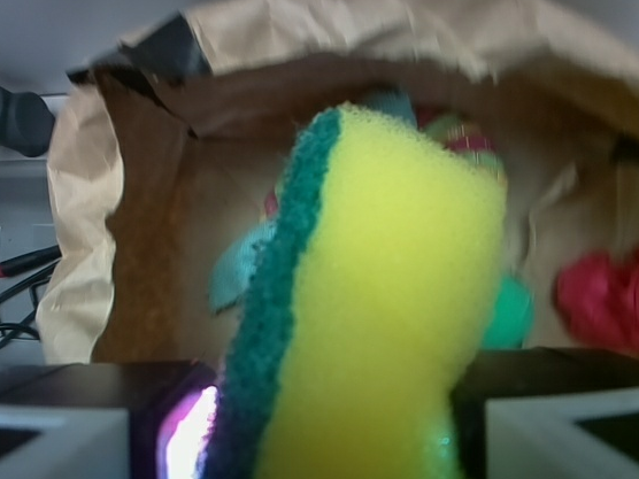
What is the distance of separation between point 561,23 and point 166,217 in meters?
0.188

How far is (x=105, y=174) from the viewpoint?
10.2cm

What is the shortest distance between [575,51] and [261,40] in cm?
9.1

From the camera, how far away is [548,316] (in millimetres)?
207

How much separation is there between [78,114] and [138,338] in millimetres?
127

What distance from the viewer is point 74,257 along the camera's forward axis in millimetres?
101

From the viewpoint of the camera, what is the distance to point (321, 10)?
104 mm

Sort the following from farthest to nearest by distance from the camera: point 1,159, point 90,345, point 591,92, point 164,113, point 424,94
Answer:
point 1,159
point 424,94
point 164,113
point 591,92
point 90,345

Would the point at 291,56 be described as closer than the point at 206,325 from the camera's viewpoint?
Yes

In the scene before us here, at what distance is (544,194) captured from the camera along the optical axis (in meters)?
0.202

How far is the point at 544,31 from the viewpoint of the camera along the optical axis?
0.365ft

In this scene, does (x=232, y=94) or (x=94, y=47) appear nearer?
(x=232, y=94)

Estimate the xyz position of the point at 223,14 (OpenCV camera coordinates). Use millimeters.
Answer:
(-26, -61, 101)

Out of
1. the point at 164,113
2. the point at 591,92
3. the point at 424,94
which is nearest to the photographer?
the point at 591,92

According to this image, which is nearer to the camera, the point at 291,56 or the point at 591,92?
the point at 291,56

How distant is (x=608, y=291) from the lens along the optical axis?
17.6 centimetres

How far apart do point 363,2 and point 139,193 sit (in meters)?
0.123

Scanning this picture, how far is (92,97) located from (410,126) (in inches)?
5.84

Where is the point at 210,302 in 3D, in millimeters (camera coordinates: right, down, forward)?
(-63, 37, 215)

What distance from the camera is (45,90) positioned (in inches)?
10.10

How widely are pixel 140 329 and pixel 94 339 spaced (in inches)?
3.97

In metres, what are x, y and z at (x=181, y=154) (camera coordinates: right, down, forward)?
(-0.071, -0.044, 0.192)

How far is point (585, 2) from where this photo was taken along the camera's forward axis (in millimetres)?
234
